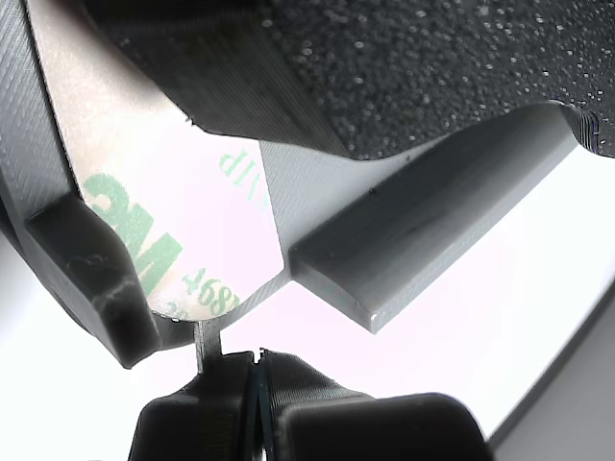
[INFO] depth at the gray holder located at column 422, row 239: 129 mm.
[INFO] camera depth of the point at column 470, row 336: 391 mm.
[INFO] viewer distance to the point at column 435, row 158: 146 mm.
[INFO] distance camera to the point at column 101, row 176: 86 mm.
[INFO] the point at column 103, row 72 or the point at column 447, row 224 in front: The point at column 103, row 72.
